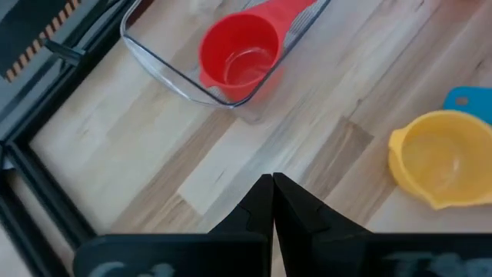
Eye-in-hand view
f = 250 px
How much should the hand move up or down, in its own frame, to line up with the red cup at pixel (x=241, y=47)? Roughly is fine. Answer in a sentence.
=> According to the wrist camera, the red cup at pixel (x=241, y=47) sits relative to the claw's center line at 0.06 metres up.
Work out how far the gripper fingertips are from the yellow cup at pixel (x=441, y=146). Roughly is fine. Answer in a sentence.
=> The distance from the fingertips to the yellow cup at pixel (x=441, y=146) is 0.22 metres.
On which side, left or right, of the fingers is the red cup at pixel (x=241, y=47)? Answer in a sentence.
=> Compared with the jaws, the red cup at pixel (x=241, y=47) is off to the left.
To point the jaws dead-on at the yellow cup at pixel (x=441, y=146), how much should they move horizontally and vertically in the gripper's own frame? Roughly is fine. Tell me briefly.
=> The gripper should go 0.18 metres right and 0.03 metres down.
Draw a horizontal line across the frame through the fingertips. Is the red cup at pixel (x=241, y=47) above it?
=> Yes.
